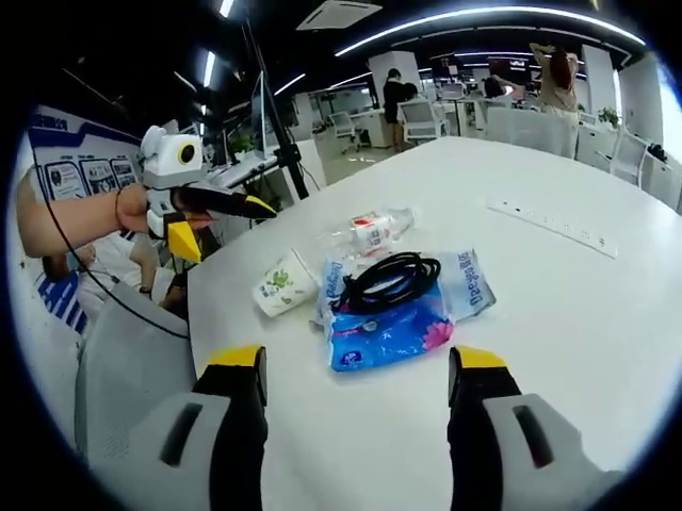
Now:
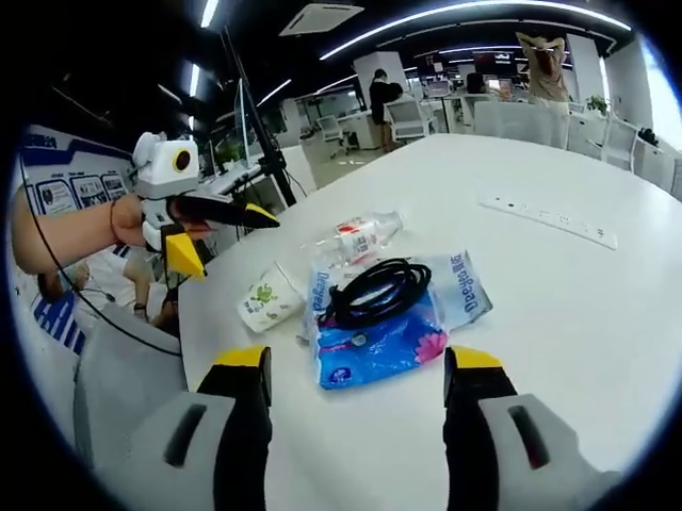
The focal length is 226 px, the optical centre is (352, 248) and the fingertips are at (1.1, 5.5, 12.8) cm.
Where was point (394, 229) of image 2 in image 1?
[406, 225]
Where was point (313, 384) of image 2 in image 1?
[325, 367]
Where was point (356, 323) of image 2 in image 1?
[368, 309]
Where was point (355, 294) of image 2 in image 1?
[367, 284]
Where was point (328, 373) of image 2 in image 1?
[340, 356]
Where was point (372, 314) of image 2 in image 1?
[384, 302]
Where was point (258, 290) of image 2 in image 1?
[274, 275]
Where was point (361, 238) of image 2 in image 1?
[375, 232]
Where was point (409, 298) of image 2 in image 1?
[419, 288]
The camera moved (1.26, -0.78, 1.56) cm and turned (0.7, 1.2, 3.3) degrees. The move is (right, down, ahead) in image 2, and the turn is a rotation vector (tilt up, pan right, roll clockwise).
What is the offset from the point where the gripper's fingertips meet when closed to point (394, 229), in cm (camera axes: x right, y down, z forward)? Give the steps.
Match in image 1: (406, 225)
Lens distortion: small
With the camera's turn undone = (406, 225) rotated by (-0.7, -1.2, -3.3) degrees = (400, 225)
Shift in x = 400 - 394 = 6 px, too small to triangulate
Estimated depth ~ 33.9 cm
Right of the camera ~ 6.4 cm
Down from the camera ~ -3.0 cm
From the fingertips = (right, down, depth) - fingertips = (6.4, -3.0, 33.9) - (1.1, 5.5, 12.8) = (5.3, -8.5, 21.1) cm
Would the fingertips close on that exact spot? no
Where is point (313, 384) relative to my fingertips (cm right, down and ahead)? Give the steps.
Match in image 1: (325, 367)
Lens distortion: too large to triangulate
Estimated depth ~ 20.1 cm
Right of the camera ~ -4.1 cm
Down from the camera ~ 14.2 cm
From the fingertips = (right, down, depth) - fingertips = (-4.1, 14.2, 20.1) - (1.1, 5.5, 12.8) = (-5.2, 8.7, 7.3) cm
Would the fingertips close on that exact spot? no
